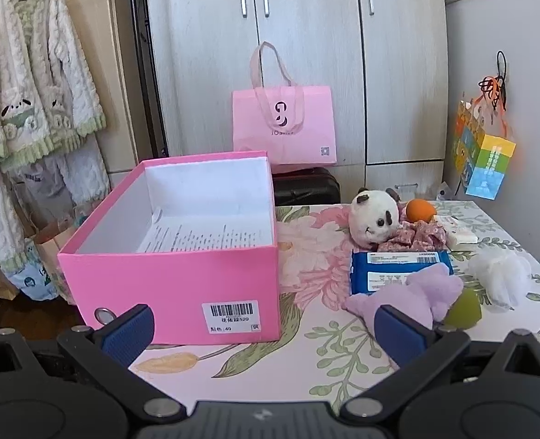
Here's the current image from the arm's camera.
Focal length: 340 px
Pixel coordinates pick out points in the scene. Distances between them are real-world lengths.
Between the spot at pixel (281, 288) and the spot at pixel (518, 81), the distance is 87 centimeters.
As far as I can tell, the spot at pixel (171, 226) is 54 centimeters from the camera.
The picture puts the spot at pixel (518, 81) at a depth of 70 centimeters.
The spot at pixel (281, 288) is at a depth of 40 centimeters.
